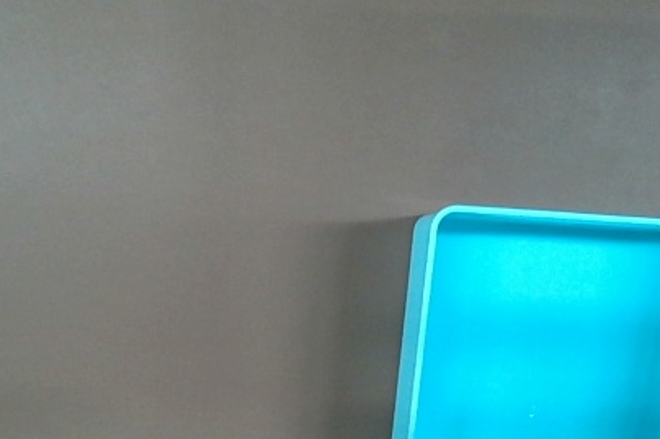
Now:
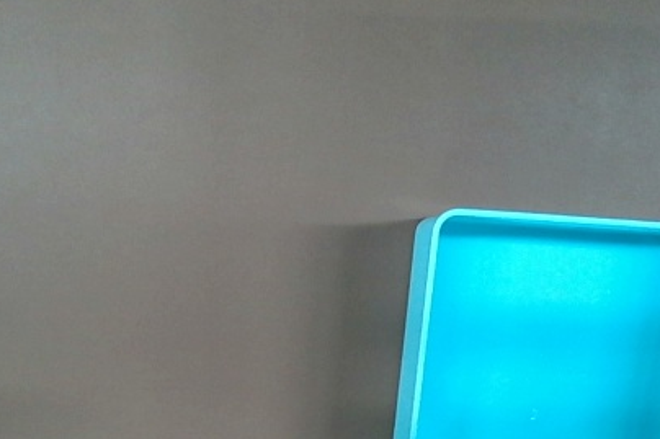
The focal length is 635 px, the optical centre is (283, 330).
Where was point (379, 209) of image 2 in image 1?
[378, 206]
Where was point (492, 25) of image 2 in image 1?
[491, 21]
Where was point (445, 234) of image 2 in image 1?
[443, 231]
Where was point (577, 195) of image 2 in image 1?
[576, 191]
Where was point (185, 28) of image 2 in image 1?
[183, 25]
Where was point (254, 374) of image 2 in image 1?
[252, 372]
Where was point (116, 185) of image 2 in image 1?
[114, 182]
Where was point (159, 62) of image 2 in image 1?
[157, 59]
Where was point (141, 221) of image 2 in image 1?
[139, 218]
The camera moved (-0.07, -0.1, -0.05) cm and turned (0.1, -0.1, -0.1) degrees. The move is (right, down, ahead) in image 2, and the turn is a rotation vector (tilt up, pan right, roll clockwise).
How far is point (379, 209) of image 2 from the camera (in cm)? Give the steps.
In image 1: (378, 206)
Lens distortion: small
With the camera's turn undone = (378, 206) rotated by (-0.1, 0.1, 0.1) degrees = (379, 207)
Parallax in y = 207 - 209 = -2 px, too small to triangulate
Estimated depth ~ 48.0 cm
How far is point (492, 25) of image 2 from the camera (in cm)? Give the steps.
In image 1: (491, 21)
Lens distortion: small
With the camera's turn undone = (491, 21) rotated by (-0.1, 0.1, 0.1) degrees = (493, 23)
Parallax in y = 23 - 25 = -2 px, too small to triangulate
Estimated depth ~ 45.0 cm
